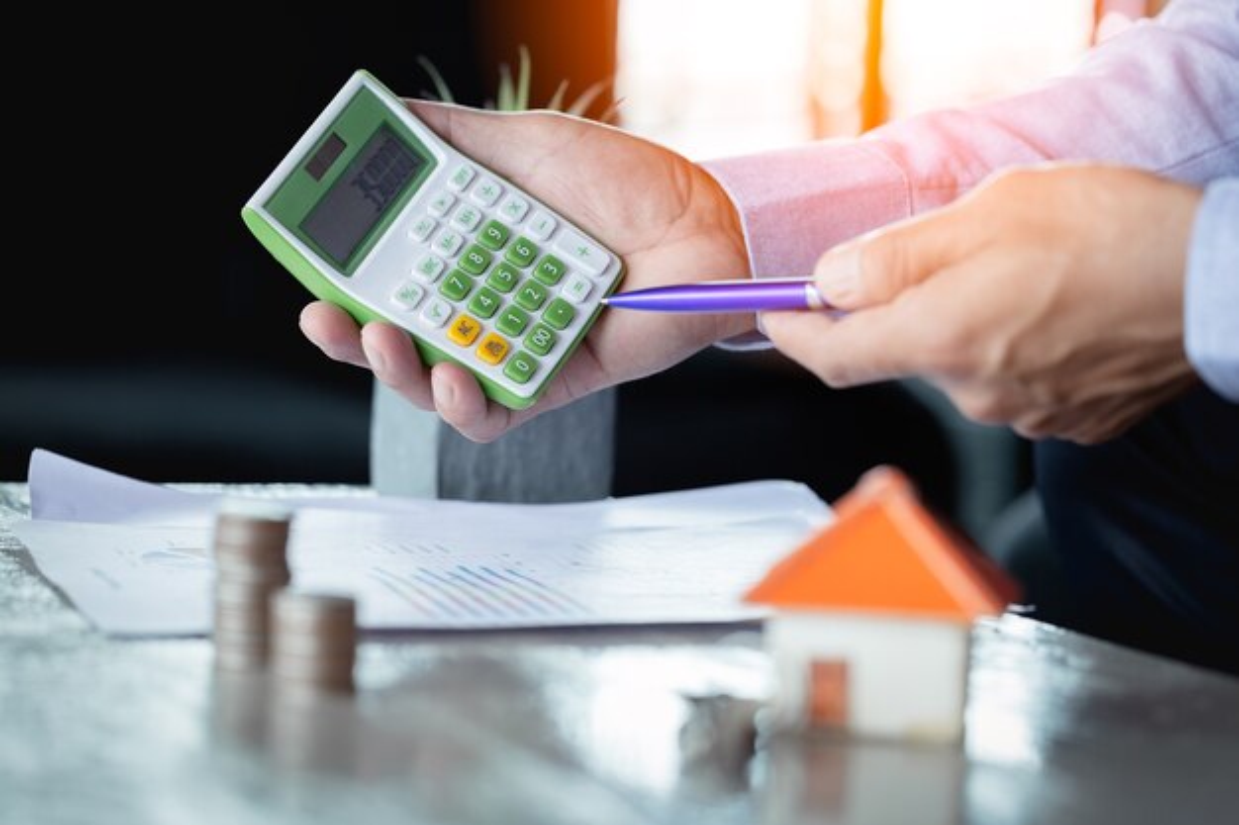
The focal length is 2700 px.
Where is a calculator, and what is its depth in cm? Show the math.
Pixel: (432, 244)
Opposite edges: (289, 153), (582, 339)
Size in the image = √((582 - 289)² + (339 - 153)²) = 347 px
Real size ≈ 12.2 cm
Distance from the camera = focal length · real size / size in the image = 2700 · 12.2 / 347 = 94.9 cm
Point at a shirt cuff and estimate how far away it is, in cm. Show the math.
Pixel: (806, 206)
Opposite edges: (717, 345), (885, 155)
Size in the image = √((885 - 717)² + (345 - 155)²) = 254 px
Real size ≈ 9.8 cm
Distance from the camera = focal length · real size / size in the image = 2700 · 9.8 / 254 = 104.2 cm
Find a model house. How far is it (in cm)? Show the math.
Pixel: (877, 618)
Opposite edges: (844, 731), (915, 489)
Size in the image = √((915 - 844)² + (731 - 489)²) = 252 px
Real size ≈ 6.0 cm
Distance from the camera = focal length · real size / size in the image = 2700 · 6.0 / 252 = 64.3 cm
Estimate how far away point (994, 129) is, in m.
1.067
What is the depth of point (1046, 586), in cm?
127.8
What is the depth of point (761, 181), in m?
1.042
